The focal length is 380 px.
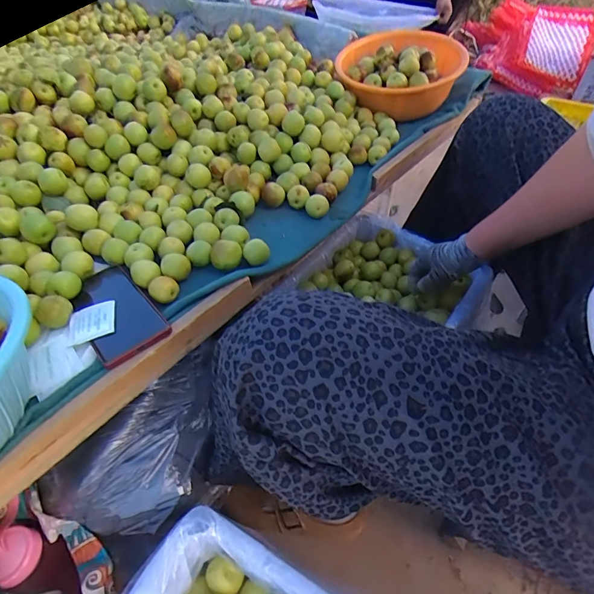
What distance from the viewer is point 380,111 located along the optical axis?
2.581 ft

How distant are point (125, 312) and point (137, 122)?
322 millimetres

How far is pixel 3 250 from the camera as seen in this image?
46.3 centimetres

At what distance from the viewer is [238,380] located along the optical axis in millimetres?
271

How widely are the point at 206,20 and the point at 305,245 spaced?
99.6cm

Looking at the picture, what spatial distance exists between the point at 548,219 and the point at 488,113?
0.697 feet

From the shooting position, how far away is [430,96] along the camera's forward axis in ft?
2.579

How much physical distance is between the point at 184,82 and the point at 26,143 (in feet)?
0.918

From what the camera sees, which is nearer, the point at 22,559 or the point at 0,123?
the point at 22,559

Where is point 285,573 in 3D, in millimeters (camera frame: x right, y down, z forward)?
(-11, 277, 384)

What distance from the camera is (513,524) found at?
0.283 metres

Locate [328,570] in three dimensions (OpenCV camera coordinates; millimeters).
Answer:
(48, 418, 586)

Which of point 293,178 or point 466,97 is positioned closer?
point 293,178

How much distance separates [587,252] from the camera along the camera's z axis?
47.5cm

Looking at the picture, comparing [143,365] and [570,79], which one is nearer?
[143,365]

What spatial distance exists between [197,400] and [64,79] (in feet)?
1.927

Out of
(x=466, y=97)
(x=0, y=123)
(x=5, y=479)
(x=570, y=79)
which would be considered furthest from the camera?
(x=570, y=79)

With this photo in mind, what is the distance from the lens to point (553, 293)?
49.0cm

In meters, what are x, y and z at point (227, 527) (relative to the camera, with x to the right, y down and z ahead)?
(-0.074, 0.247, 0.410)

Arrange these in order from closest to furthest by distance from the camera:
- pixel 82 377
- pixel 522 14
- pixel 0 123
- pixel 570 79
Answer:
pixel 82 377 → pixel 0 123 → pixel 570 79 → pixel 522 14

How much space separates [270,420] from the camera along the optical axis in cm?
27.5

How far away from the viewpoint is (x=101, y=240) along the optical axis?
1.721 ft

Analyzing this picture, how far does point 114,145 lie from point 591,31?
7.754 feet
